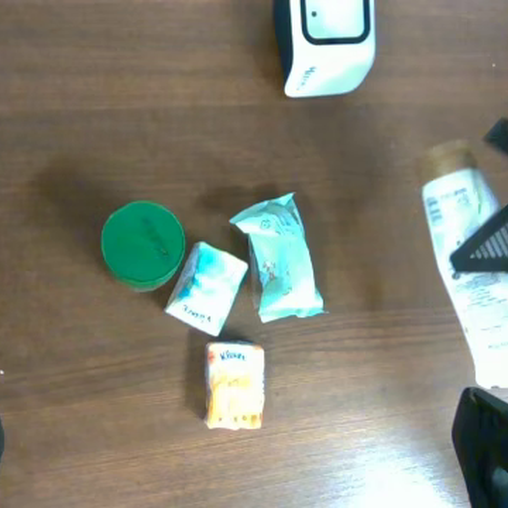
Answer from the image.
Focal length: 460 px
Is the green screw lid less than 20 centimeters from the gripper's fingertips? -> nope
